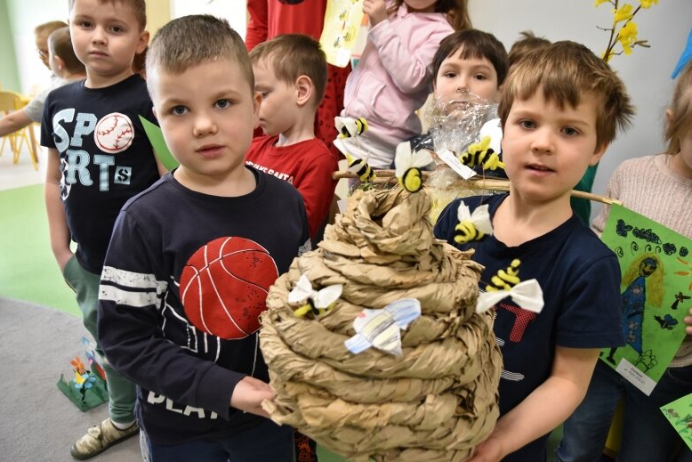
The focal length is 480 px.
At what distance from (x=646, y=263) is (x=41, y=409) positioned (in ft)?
6.79

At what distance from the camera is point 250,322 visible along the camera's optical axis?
0.85 meters

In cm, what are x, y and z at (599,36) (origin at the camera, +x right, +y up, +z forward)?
(98, 75, 187)

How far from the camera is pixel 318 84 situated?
4.90 feet

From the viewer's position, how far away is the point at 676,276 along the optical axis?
3.41 ft

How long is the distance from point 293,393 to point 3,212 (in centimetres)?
414

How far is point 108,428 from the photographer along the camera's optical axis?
1.69 m

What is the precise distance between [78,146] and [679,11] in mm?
1986

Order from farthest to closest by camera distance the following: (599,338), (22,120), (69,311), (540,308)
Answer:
(69,311) → (22,120) → (599,338) → (540,308)

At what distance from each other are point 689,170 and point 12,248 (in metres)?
3.60

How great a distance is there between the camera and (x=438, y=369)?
55cm

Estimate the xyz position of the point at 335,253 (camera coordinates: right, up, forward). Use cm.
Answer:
(-1, -3, 60)

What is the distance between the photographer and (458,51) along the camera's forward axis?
1.39 m

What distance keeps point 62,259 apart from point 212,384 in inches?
40.1

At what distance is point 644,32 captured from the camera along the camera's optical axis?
176 cm

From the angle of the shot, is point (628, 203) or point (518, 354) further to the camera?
point (628, 203)

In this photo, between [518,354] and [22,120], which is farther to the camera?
[22,120]

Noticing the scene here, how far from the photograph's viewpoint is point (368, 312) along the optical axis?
548mm

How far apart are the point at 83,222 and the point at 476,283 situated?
3.85ft

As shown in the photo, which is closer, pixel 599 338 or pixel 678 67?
pixel 599 338

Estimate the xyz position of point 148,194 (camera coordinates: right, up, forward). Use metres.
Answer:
(-0.34, 0.06, 0.83)

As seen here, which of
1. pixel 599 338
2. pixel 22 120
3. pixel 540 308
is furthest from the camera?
pixel 22 120

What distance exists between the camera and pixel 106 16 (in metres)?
1.27
